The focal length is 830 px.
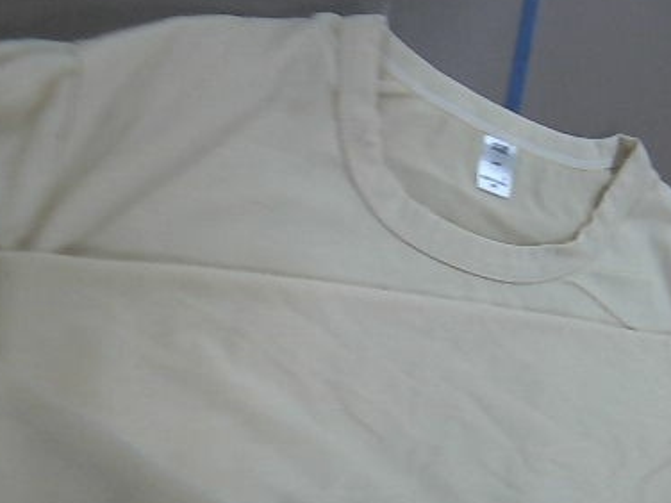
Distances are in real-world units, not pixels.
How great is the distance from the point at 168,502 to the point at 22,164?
0.423 ft

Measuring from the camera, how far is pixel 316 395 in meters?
0.320

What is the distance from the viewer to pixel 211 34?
31.3 cm

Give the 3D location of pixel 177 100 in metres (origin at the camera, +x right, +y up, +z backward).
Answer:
(-0.057, 0.054, -0.304)

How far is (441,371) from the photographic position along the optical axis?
1.162 ft

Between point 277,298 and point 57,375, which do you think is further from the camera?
point 277,298

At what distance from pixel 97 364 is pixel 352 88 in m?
0.150

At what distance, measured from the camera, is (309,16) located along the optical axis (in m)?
0.337

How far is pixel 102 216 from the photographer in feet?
0.937

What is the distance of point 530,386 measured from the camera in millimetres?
381

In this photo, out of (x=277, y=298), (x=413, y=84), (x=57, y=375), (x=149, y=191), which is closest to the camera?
(x=57, y=375)

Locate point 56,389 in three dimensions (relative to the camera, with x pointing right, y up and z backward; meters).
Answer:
(-0.090, -0.045, -0.272)

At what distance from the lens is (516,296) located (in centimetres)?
38.2

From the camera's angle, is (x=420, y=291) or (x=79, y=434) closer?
(x=79, y=434)

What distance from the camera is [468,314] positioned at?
36.6 centimetres

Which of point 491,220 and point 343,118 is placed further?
point 491,220

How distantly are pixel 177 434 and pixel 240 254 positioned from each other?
69 mm

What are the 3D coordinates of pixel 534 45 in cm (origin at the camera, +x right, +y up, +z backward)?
(9.7, 10.1, -40.5)

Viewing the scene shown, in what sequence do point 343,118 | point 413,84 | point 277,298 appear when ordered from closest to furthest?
point 277,298
point 343,118
point 413,84

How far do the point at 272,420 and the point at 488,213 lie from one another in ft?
0.463

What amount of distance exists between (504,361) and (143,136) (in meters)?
0.187

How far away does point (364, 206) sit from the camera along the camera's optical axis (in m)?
0.343

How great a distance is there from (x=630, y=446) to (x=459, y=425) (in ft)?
0.374
